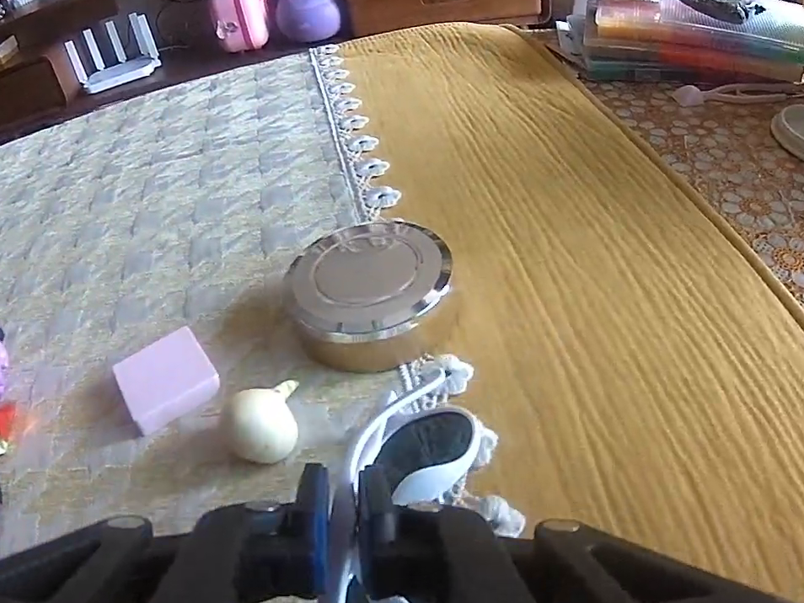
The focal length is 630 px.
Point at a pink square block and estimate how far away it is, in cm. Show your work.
Position in the image: (168, 378)
Edges: (125, 403), (207, 357)
Span in the image = √((207 − 125)² + (403 − 357)²) = 94 px
Actual span ≈ 4.1 cm
Distance = focal length × actual span ÷ span in the image = 630 × 4.1 ÷ 94 = 27.5 cm
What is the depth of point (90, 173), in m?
0.461
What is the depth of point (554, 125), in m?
0.377
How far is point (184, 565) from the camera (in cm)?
7.5
